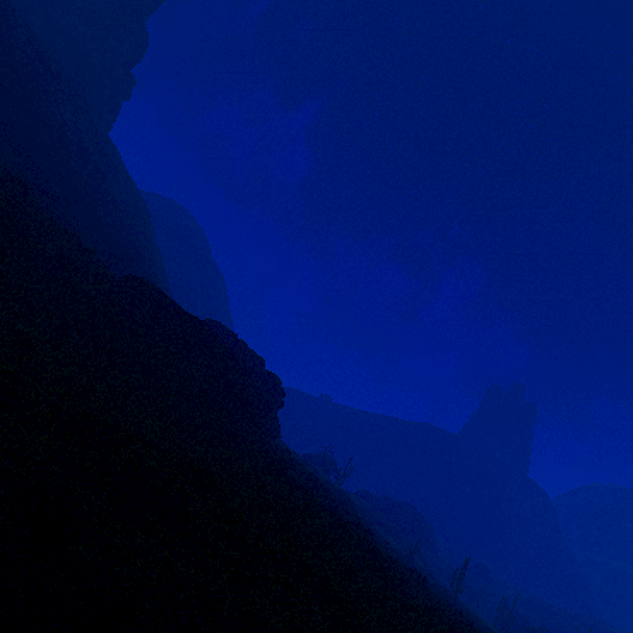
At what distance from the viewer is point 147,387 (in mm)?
25533

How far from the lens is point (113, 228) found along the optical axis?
54334mm

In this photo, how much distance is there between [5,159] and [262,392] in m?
24.1

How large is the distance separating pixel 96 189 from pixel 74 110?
737 cm

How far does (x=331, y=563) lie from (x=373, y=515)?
190 feet

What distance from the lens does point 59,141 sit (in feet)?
164

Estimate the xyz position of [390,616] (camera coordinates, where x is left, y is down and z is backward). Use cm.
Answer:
(-266, 1078, -1831)

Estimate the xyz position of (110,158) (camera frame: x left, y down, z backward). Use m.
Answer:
(21.52, -15.95, -60.05)

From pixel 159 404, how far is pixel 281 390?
21998mm

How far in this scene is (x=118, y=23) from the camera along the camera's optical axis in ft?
219

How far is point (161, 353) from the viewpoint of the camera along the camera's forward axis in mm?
29998

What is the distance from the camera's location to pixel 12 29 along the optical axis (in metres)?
48.6

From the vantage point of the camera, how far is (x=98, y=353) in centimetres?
2567

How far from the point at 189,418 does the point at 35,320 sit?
26.6 feet

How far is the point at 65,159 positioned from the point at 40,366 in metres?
37.2

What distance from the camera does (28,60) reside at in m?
49.5

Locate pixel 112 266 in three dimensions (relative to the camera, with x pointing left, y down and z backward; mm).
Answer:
(16654, -3715, -45764)

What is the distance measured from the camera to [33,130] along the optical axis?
1851 inches
